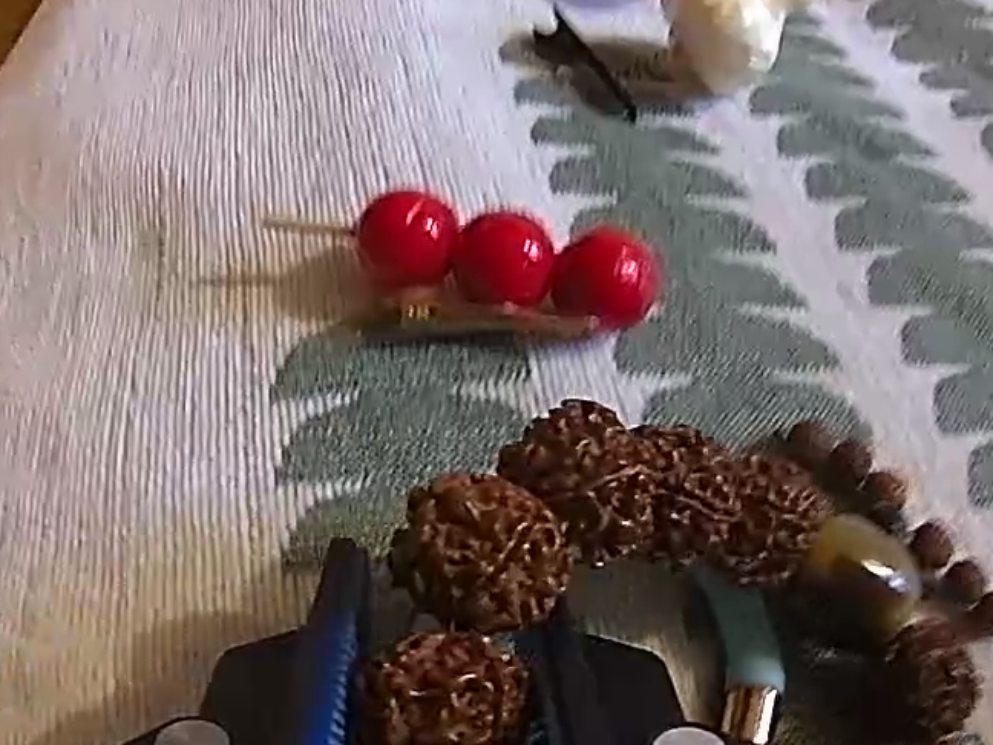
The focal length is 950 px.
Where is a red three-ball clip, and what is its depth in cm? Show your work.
Location: (506, 261)
Opposite edges: (359, 256), (660, 282)
Apparent size = sqrt((660 - 359)**2 + (282 - 256)**2) = 302 px
Actual size ~ 5.4 cm
Depth = focal length * actual size / apparent size = 950 * 5.4 / 302 = 17.0 cm
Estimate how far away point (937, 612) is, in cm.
12.0
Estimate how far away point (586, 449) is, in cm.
12.1
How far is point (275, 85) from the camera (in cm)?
23.2
